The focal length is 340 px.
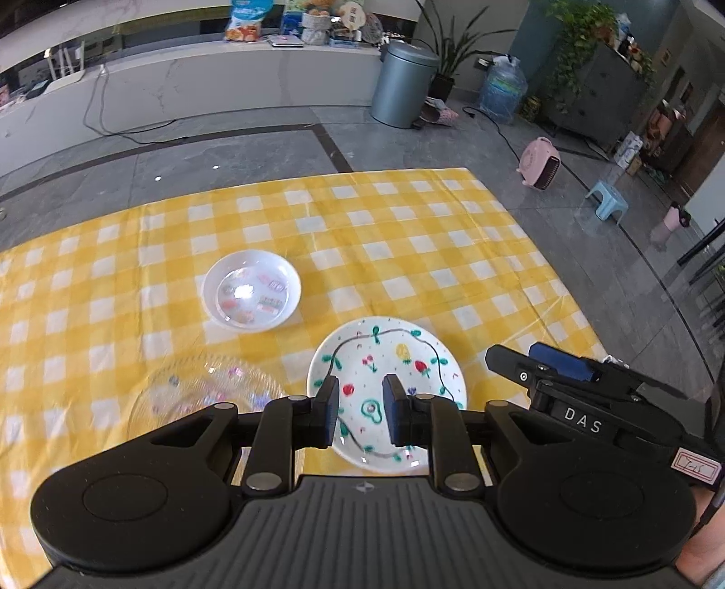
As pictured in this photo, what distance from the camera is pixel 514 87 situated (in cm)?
165.8

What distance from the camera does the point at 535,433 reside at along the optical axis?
0.08 metres

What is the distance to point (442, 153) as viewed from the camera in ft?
4.55

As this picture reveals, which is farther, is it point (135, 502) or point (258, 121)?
point (258, 121)

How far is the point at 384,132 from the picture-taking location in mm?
1376

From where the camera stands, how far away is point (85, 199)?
2.715ft

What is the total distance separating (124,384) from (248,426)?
0.775 ft

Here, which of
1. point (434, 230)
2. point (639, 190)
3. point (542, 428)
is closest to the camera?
point (542, 428)

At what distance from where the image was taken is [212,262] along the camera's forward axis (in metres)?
0.33

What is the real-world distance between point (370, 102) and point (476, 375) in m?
1.58

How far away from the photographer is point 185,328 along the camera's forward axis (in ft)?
0.94

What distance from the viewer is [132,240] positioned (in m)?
0.32

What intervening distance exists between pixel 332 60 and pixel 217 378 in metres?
1.50

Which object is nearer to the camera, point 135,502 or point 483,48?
point 135,502

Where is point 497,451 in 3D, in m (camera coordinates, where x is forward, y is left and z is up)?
(0.080, -0.036, -0.040)

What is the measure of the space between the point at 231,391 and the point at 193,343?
0.201 feet

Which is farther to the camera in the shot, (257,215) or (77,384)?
(257,215)

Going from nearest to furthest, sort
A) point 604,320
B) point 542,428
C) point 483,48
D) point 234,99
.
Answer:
1. point 542,428
2. point 604,320
3. point 234,99
4. point 483,48

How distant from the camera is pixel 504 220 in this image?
0.50 metres

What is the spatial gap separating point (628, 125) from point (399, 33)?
245.9 centimetres

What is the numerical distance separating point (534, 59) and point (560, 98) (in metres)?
0.35

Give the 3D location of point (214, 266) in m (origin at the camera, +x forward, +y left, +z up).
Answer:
(0.313, 0.149, 0.036)

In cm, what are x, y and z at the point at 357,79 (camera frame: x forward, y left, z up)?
(134.9, 3.0, 105.9)
